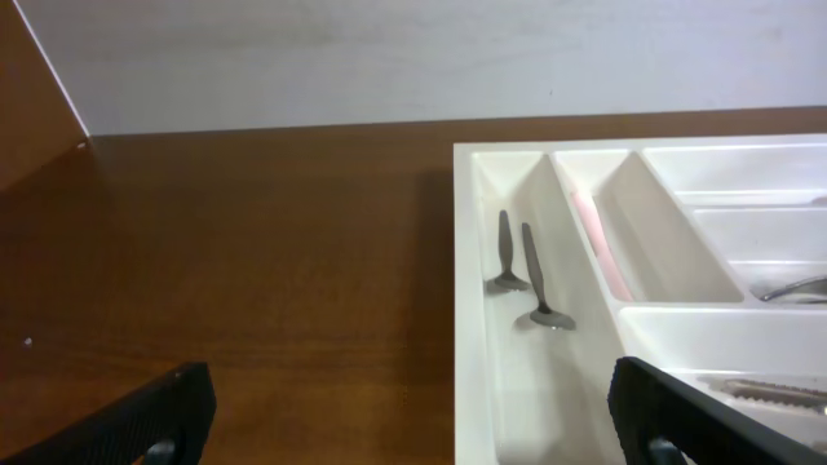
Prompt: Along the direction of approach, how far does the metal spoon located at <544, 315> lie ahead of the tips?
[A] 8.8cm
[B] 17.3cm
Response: [B] 17.3cm

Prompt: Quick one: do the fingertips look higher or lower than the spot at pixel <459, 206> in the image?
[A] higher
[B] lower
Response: [B] lower

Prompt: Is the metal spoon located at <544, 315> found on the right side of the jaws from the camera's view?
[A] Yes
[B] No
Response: [A] Yes

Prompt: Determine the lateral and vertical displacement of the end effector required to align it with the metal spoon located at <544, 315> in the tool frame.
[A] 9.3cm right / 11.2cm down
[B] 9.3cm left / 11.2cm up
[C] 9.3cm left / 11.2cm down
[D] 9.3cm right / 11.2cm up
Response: [A] 9.3cm right / 11.2cm down

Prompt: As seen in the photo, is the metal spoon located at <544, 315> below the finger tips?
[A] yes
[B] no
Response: [B] no

